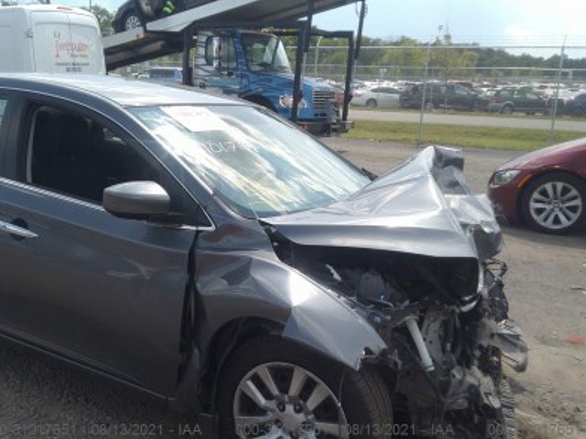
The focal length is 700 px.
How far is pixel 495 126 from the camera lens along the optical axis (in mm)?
19535

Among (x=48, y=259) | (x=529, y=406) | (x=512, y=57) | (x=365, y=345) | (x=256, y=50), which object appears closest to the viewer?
(x=365, y=345)

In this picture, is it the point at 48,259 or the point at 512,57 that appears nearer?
the point at 48,259

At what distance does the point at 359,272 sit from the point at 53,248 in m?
1.46

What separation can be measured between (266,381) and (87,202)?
1.24 metres

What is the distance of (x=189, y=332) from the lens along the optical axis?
9.91 feet

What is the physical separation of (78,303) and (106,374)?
360mm

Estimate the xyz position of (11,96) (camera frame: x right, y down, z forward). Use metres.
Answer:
(-1.51, -0.66, 3.67)

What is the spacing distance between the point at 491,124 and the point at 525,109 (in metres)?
1.03

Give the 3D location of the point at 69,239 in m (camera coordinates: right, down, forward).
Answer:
(-1.06, 0.09, 3.26)

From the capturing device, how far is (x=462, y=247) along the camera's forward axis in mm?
2926

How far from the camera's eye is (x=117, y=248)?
3132 millimetres

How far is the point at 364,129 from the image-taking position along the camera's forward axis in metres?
21.1

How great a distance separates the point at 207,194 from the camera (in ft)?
10.2

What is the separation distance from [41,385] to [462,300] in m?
2.28

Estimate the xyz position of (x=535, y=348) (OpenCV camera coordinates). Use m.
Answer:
(1.59, 0.86, 4.78)

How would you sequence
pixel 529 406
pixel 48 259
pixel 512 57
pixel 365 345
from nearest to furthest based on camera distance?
pixel 365 345, pixel 48 259, pixel 529 406, pixel 512 57

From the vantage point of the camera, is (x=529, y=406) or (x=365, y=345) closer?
(x=365, y=345)

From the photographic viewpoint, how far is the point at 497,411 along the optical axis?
306 cm

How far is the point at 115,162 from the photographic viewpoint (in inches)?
136

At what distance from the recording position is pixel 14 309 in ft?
11.4

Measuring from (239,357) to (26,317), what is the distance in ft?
4.02

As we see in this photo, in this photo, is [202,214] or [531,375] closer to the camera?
[202,214]
